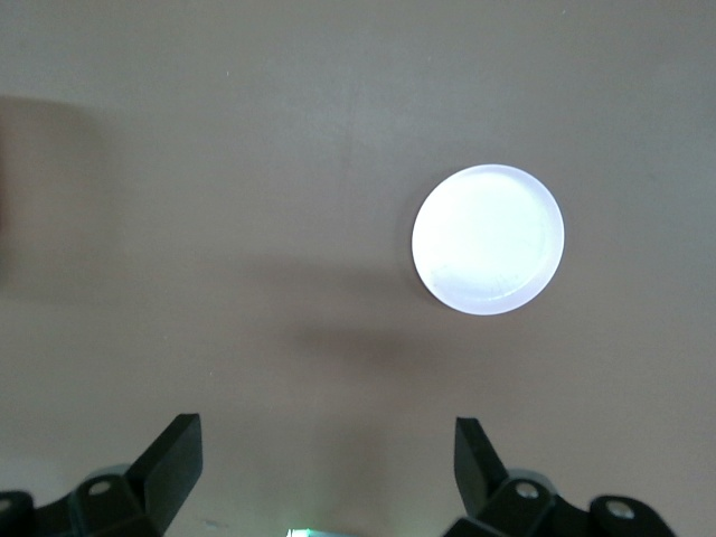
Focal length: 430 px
point <35, 48> distance from viewpoint: 52.1cm
range point <358, 57> to point <329, 227>: 20.5cm
shallower of point <316, 512> and point <358, 57>: Point <358, 57>
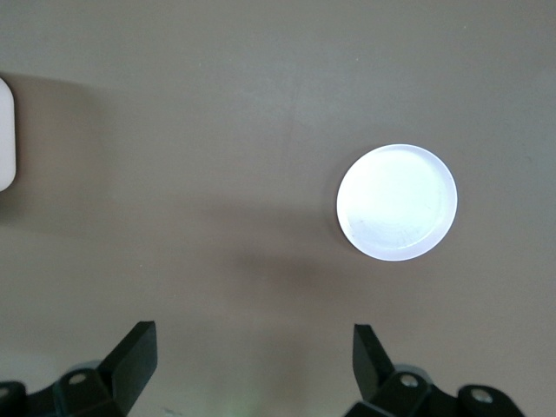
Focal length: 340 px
point <210, 273> distance from viewpoint: 58.3cm
range point <505, 334> to point <141, 184>: 66.9cm
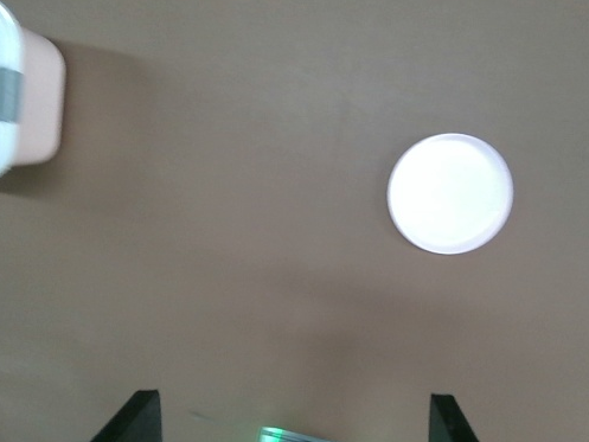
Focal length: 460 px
point <134, 45> distance from viewpoint: 74.6cm
range point <507, 181> to point <215, 89>: 47.4cm
